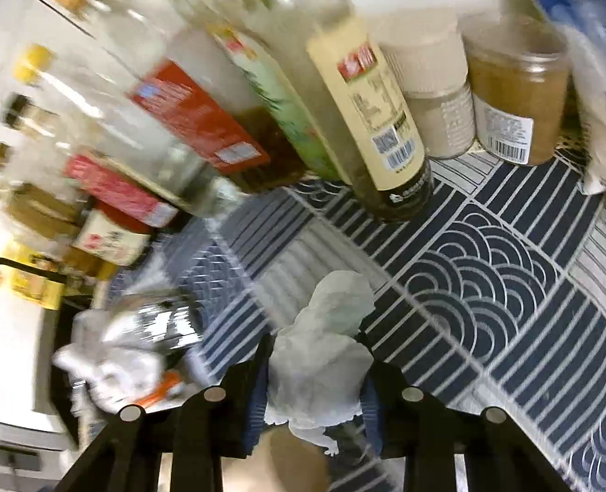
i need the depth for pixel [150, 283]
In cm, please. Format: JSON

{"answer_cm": 29.9}

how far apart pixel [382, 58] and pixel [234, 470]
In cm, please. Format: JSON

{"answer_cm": 19.6}

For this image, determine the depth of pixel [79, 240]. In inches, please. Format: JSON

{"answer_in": 10.2}

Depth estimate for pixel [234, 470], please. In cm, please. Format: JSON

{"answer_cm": 10.3}

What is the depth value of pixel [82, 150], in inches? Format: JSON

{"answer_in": 7.3}

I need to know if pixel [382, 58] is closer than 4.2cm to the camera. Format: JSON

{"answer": false}

